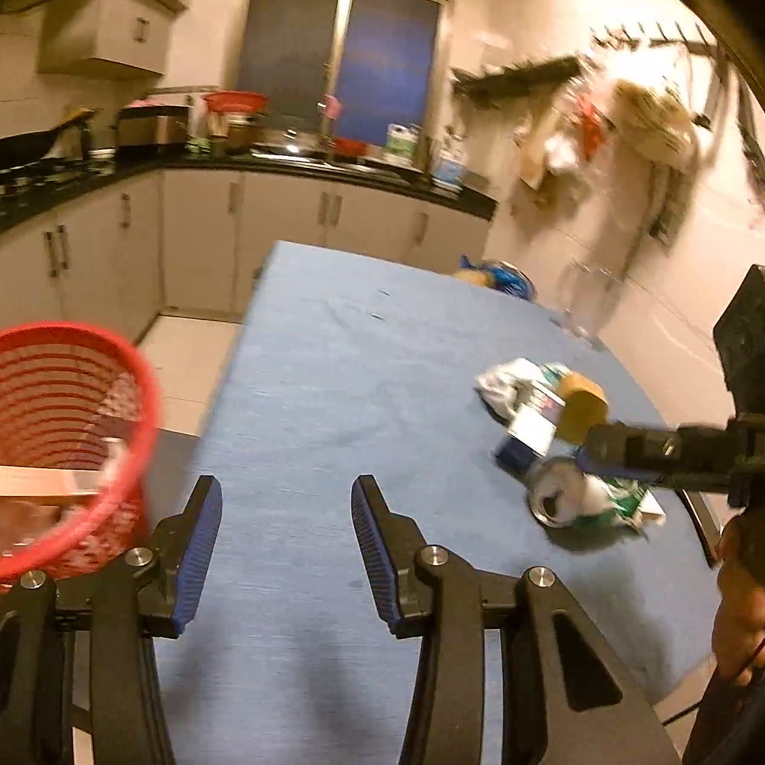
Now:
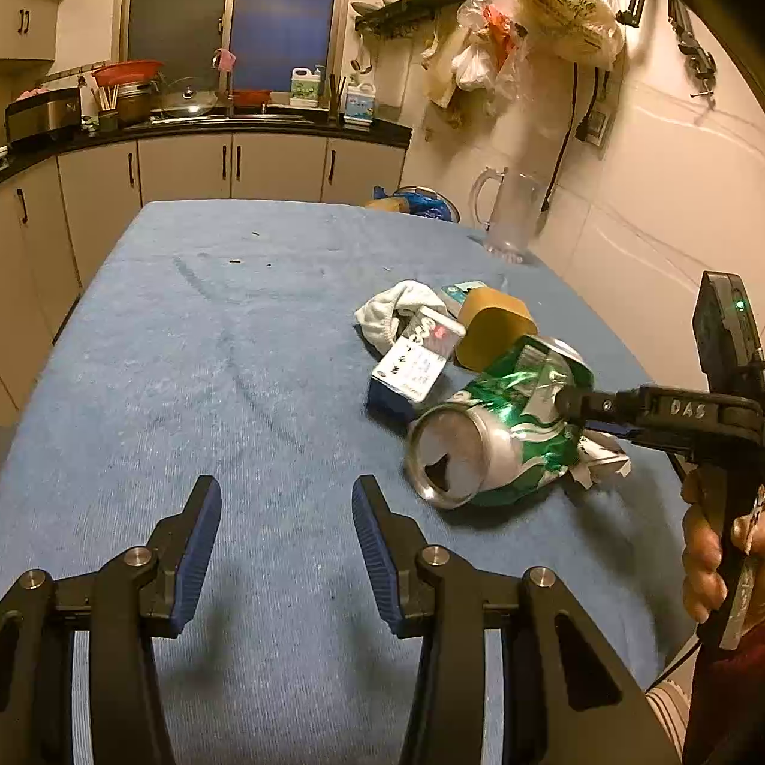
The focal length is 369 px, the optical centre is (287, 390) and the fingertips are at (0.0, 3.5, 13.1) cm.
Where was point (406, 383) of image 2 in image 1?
[531, 440]
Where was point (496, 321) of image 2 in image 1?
[583, 401]
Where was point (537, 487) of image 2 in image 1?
[612, 524]
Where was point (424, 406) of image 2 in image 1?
[544, 457]
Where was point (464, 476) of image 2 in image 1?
[568, 508]
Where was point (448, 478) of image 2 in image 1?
[557, 507]
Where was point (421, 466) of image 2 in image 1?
[539, 498]
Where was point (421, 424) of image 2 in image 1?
[542, 469]
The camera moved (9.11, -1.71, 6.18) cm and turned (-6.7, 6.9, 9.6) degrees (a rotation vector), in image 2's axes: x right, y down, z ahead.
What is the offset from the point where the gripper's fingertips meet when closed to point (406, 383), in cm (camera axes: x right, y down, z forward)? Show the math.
Match in image 1: (531, 440)
Lens distortion: too large to triangulate
Estimated depth ≈ 21.0 cm
Right of the camera ≈ 7.0 cm
Down from the camera ≈ -0.4 cm
Offset = (right, down, depth) − fingertips = (7.0, -0.4, 21.0) − (0.0, 3.5, 13.1) = (7.0, -3.9, 7.9) cm
Between the fingers? no
